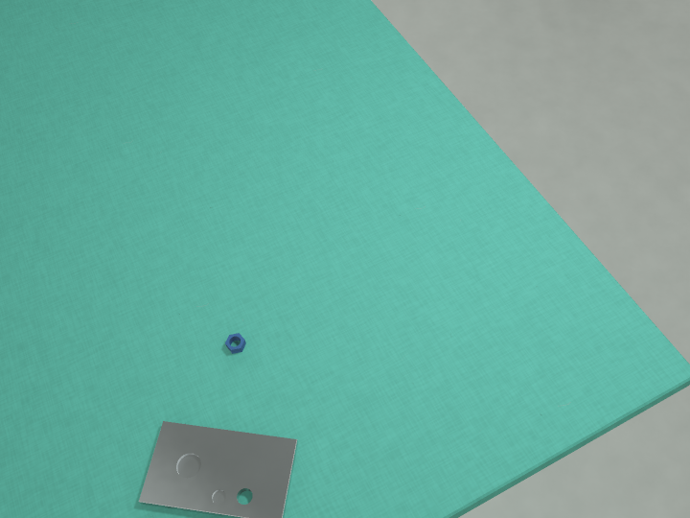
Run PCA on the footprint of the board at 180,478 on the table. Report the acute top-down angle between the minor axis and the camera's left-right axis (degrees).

78

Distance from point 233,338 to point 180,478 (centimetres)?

13.3

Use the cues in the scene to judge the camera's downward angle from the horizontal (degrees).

57

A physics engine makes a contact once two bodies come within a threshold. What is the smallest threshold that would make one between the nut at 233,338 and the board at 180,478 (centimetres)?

7.3

